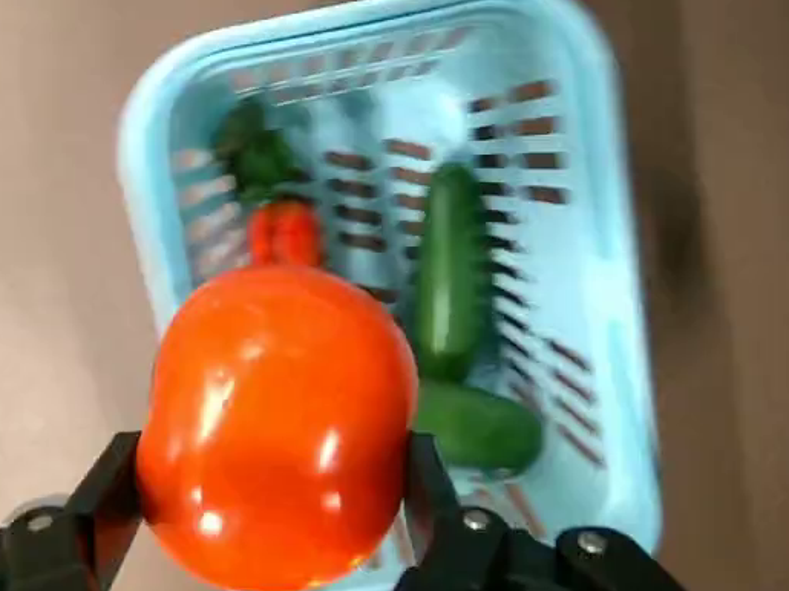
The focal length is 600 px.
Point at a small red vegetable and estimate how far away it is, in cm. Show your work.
Pixel: (282, 228)
Endpoints: (248, 235), (319, 235)
Size in pixels = 319 − 248 = 71 px
Real size ≈ 4.3 cm
Distance from the camera = focal length × real size / size in pixels = 600 × 4.3 / 71 = 36.3 cm
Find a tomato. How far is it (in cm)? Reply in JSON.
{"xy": [278, 424], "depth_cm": 13.1}
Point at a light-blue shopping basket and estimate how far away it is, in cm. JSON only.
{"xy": [147, 133], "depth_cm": 23.7}
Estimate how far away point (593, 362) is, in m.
0.279
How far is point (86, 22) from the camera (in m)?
0.375
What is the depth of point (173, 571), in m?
0.431
